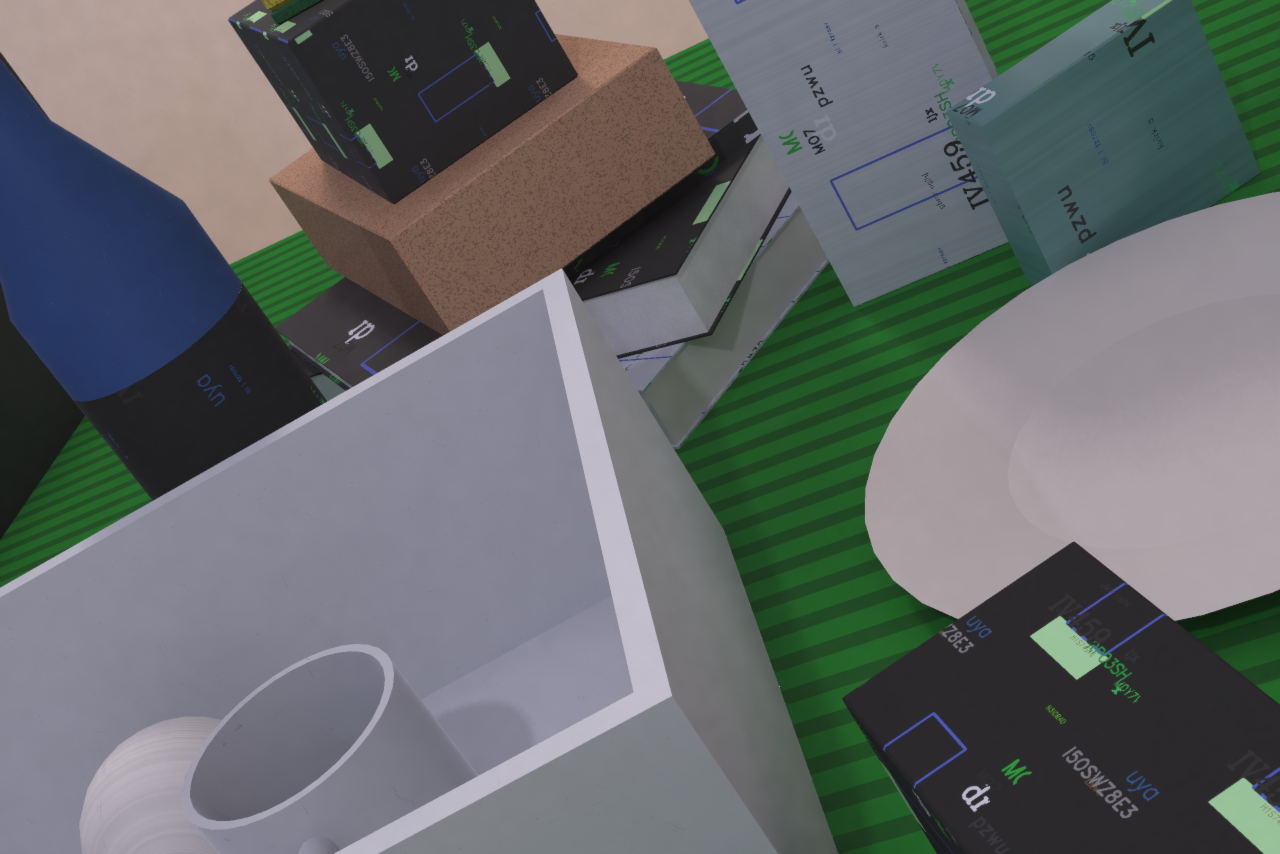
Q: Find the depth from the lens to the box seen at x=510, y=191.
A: 74.0 centimetres
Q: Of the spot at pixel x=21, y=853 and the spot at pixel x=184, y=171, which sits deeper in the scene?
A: the spot at pixel x=184, y=171
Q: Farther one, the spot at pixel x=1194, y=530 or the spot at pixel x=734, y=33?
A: the spot at pixel x=734, y=33
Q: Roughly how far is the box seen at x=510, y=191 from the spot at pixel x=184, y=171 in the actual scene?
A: 265.4 centimetres
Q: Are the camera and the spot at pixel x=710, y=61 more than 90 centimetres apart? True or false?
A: true
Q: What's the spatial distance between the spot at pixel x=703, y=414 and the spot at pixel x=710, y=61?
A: 42.5 centimetres
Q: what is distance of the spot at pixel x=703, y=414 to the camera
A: 75.8 centimetres
